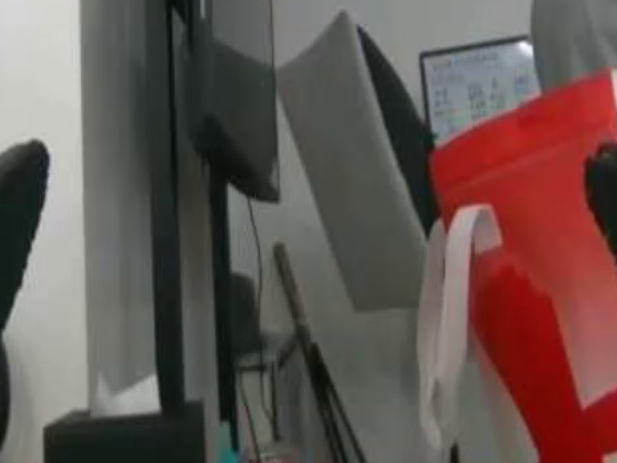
Checking the bag seen at (553, 242) against the spot at (406, 5), the farther from the camera turns out to be the spot at (406, 5).
The z-distance from the camera to the spot at (615, 454) is 34.7 cm.
Looking through the camera, the spot at (243, 100) is about 120.7 cm away.
In camera coordinates, the spot at (113, 324) has a depth of 107.9 cm.
From the camera, the spot at (408, 9) is more distant than the spot at (108, 423) by 258.9 cm.
The depth at the spot at (400, 350) is 343.2 cm.
The estimated distance from the spot at (615, 454) to the bag seen at (553, 242) is 8.6 cm.
The real-world distance between the spot at (108, 423) and the spot at (408, 9) is approximately 292.2 cm.
